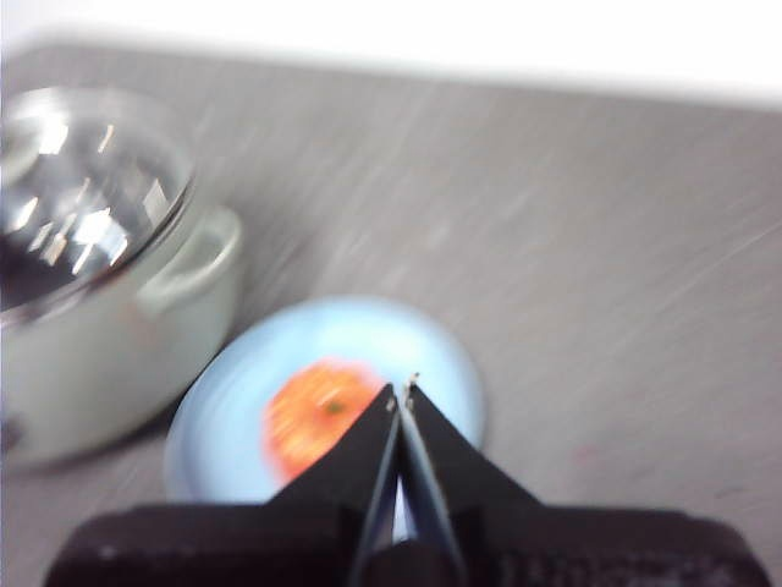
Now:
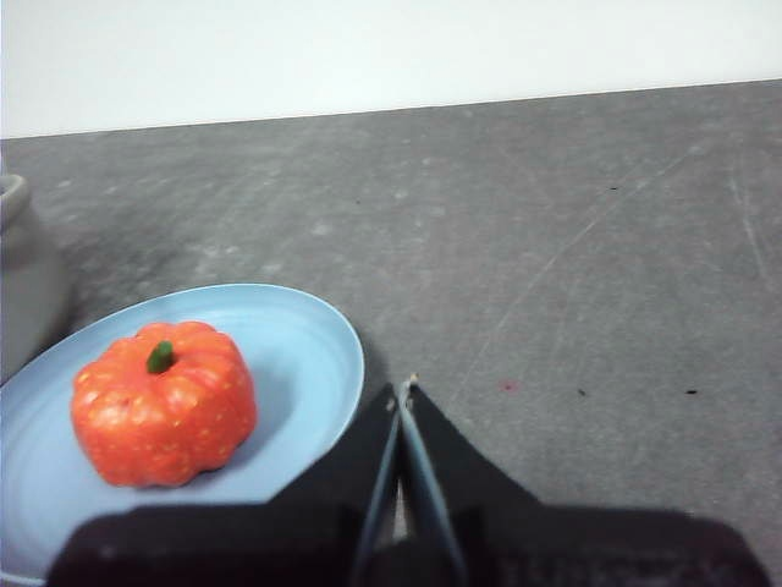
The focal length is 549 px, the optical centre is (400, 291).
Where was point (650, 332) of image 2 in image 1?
[730, 415]
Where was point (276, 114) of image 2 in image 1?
[398, 64]
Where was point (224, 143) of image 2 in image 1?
[348, 97]
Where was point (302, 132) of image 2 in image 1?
[423, 95]
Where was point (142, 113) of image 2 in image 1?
[268, 44]
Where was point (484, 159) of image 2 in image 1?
[603, 169]
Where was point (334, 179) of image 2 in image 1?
[454, 167]
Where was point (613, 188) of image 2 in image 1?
[727, 236]
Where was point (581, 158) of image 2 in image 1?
[700, 186]
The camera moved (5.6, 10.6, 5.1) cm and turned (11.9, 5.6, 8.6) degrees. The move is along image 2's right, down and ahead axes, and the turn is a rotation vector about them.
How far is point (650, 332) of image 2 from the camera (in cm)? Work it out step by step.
Same point in image 1: (730, 415)
Lens distortion: small
With the camera's turn undone = (730, 415) rotated by (-11.9, -5.6, -8.6) degrees = (701, 483)
Shift in y = 483 - 332 = 151 px
Pixels from centre = 483 - 291 = 192 px
Depth = (focal length * move down - pixels from centre * move ahead) / shift = (549 * 10.6 - 192 * 5.1) / 151 = (5819.4 - 979.2) / 151 = 4840.2 / 151 = 32.1 cm
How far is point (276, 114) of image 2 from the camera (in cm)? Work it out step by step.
Same point in image 1: (398, 64)
Lens distortion: small
With the camera's turn undone = (398, 64) rotated by (-11.9, -5.6, -8.6) degrees = (322, 194)
Shift in y = 194 - 114 = 80 px
Pixels from centre = 194 - 291 = -97 px
Depth = (focal length * move down - pixels from centre * move ahead) / shift = (549 * 10.6 - (-97) * 5.1) / 80 = (5819.4 - (-494.7)) / 80 = 6314.1 / 80 = 78.9 cm
